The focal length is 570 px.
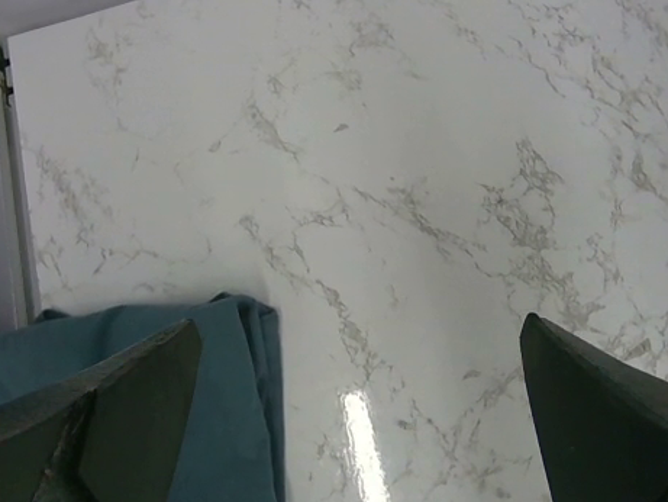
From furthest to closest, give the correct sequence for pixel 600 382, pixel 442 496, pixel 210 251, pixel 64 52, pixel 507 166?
pixel 64 52 → pixel 210 251 → pixel 507 166 → pixel 442 496 → pixel 600 382

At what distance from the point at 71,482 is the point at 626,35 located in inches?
20.12

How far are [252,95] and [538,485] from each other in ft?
1.29

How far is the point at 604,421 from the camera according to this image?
0.10 metres

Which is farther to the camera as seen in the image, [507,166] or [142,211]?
[142,211]

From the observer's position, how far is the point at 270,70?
1.651 feet

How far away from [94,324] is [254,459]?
0.17 meters

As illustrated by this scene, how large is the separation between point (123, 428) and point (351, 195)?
38.1 cm

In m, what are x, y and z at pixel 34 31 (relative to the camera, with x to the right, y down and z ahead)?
(-0.282, -0.206, 0.548)

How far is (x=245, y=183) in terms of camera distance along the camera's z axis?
0.49 metres

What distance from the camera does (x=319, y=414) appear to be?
44.9cm

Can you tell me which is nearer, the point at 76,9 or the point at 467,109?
the point at 467,109

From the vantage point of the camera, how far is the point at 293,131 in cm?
49.1

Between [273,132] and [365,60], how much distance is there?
0.332ft

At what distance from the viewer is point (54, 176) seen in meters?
0.52

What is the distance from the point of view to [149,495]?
11.6 cm

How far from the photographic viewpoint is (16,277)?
1.712ft

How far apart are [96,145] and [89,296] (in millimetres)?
135

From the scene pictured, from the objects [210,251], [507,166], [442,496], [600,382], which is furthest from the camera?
[210,251]

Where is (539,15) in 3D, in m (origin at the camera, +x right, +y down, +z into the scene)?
(0.173, -0.199, 0.471)

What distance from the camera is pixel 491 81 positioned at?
0.47 m

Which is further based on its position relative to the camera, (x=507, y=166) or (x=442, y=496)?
(x=507, y=166)

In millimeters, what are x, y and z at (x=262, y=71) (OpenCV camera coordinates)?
(-62, -157, 504)
